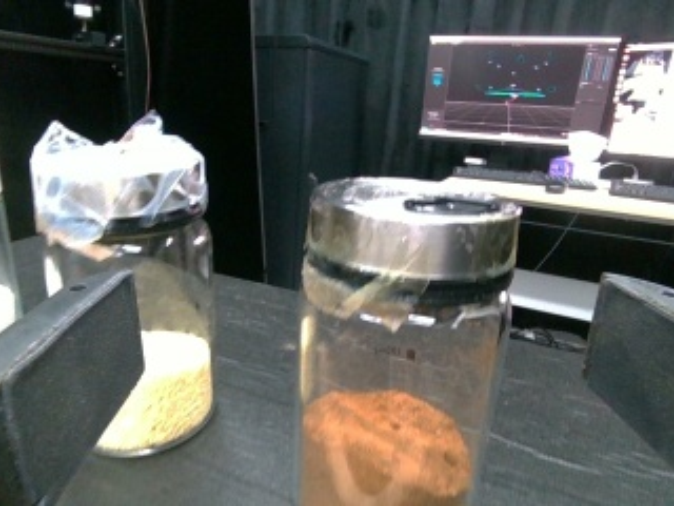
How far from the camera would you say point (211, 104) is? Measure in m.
1.365 metres
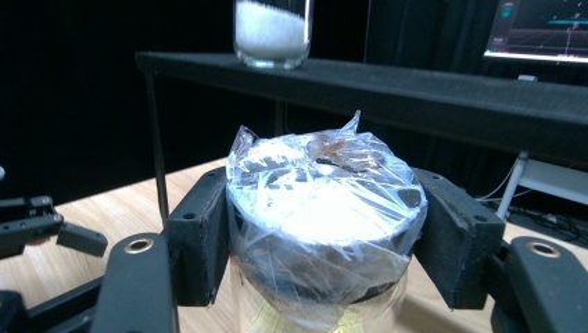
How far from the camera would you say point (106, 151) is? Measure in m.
1.050 metres
